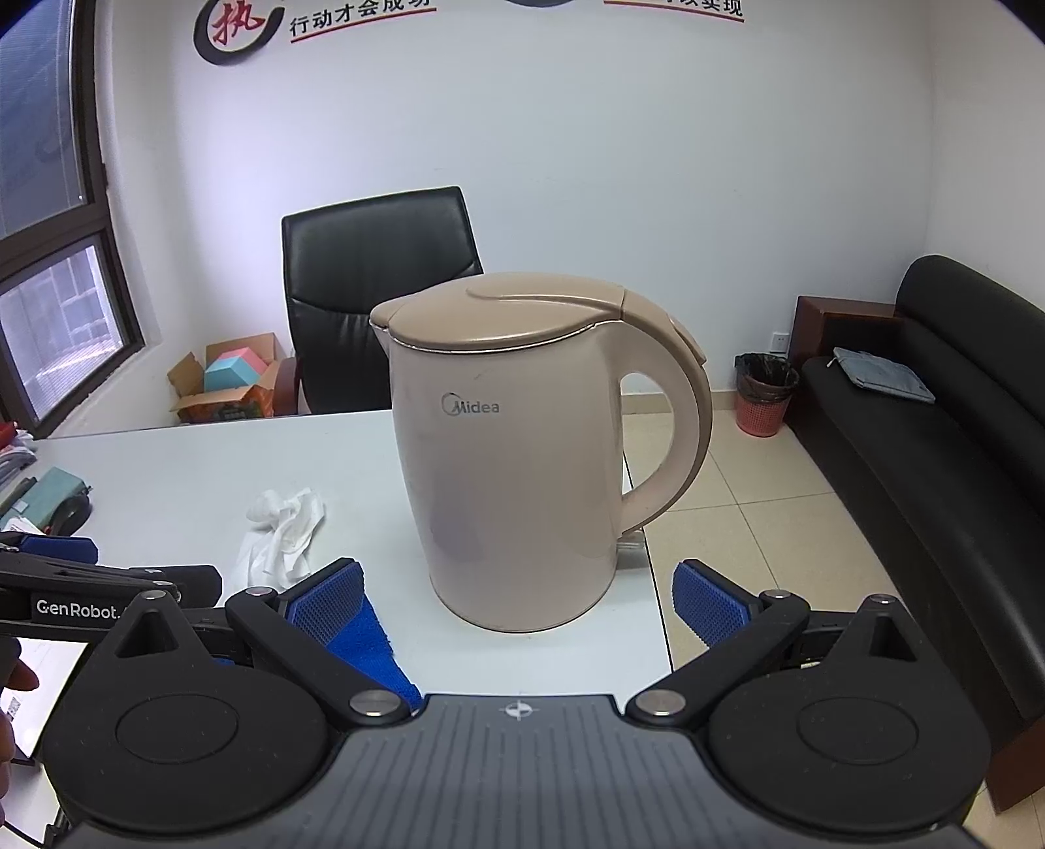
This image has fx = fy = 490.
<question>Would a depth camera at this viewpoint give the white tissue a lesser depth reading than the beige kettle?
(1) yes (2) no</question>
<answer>2</answer>
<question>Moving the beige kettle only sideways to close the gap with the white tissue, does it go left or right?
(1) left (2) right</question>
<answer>1</answer>
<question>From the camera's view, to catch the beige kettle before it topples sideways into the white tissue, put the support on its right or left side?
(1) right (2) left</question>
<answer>2</answer>
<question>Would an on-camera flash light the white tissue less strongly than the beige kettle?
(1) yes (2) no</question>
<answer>1</answer>
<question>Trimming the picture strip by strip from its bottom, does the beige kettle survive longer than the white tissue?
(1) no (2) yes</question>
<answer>2</answer>
